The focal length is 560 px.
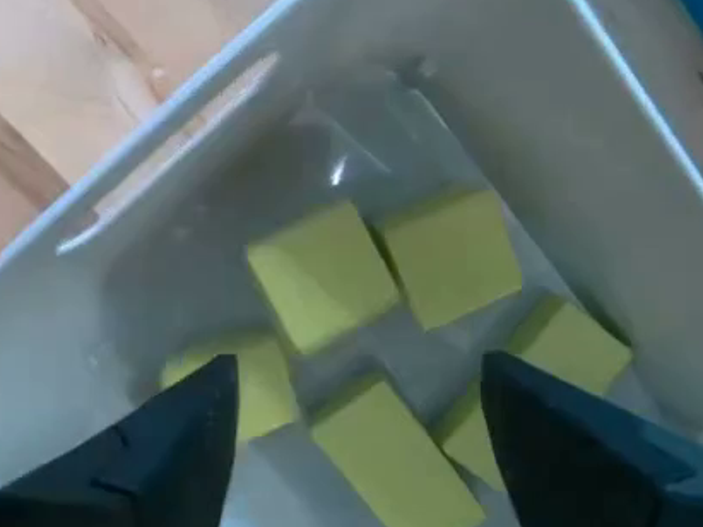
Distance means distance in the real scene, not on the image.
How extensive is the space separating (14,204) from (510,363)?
0.15 metres

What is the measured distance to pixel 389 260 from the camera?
16.1 centimetres

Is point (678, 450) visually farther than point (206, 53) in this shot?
No

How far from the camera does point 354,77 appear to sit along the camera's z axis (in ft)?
0.57

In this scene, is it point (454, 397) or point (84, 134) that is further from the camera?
point (454, 397)

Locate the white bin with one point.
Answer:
[64, 296]

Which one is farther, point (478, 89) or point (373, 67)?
point (373, 67)

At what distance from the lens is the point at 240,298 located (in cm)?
18.0

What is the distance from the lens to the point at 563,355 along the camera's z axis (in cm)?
18.0

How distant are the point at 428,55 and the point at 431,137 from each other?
3.2 centimetres

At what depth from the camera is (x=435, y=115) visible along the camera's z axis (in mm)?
178

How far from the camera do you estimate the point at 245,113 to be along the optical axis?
13.7cm

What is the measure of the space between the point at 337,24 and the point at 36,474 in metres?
0.10

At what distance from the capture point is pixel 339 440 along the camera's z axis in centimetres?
17.8

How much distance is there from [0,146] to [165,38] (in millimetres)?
59

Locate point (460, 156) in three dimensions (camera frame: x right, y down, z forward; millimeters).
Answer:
(34, -34, 181)

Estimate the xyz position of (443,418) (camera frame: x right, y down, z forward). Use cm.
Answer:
(3.2, 5.4, 19.4)

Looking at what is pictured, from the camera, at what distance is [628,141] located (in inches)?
4.25
